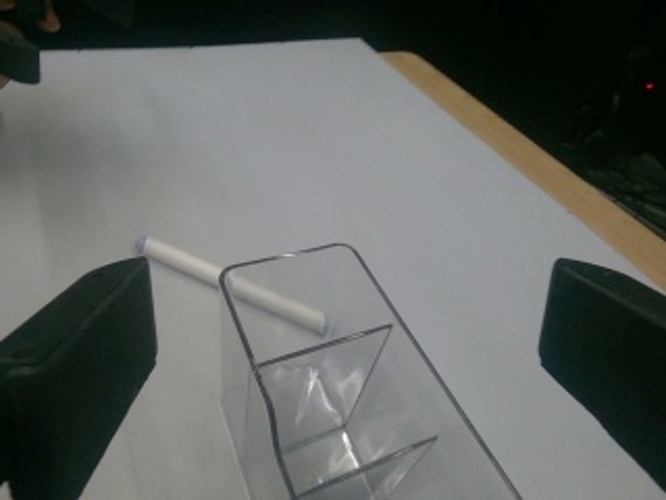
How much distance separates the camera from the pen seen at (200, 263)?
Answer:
295 mm
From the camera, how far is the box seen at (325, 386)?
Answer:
254 mm
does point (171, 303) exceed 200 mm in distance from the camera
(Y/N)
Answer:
Y
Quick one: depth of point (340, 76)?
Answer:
576 mm
